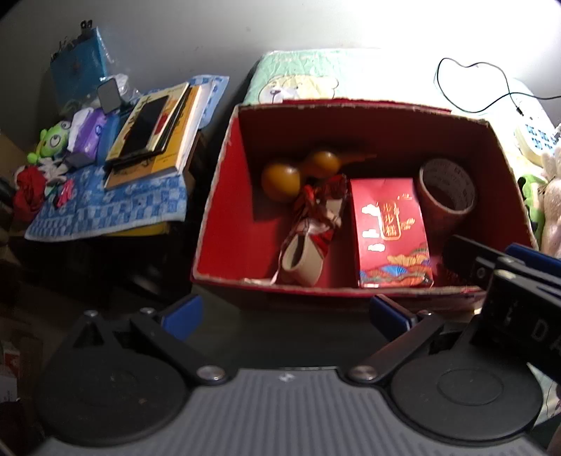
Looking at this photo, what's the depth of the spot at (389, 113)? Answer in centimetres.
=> 23.1 centimetres.
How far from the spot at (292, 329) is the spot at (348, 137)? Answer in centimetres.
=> 21.7 centimetres.
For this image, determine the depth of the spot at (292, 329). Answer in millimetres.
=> 268 millimetres.
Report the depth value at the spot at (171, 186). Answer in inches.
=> 15.2 inches.
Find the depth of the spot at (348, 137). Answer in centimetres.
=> 26.7 centimetres.
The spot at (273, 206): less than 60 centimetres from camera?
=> Yes.
